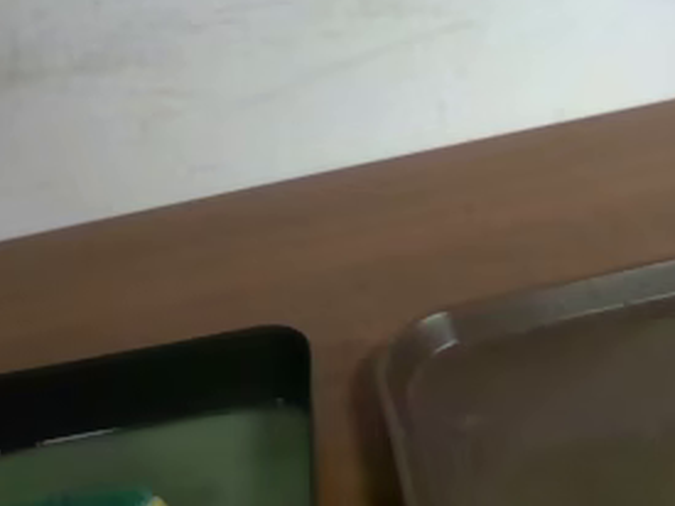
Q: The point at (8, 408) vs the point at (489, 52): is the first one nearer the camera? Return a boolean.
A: true
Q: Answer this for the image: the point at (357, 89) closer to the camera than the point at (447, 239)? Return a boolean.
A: false
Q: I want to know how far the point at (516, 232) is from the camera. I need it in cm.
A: 49.7cm
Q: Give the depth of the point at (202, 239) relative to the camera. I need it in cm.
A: 57.1cm
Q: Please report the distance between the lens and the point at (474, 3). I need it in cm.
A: 58.8cm
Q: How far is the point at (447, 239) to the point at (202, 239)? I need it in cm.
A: 17.7cm
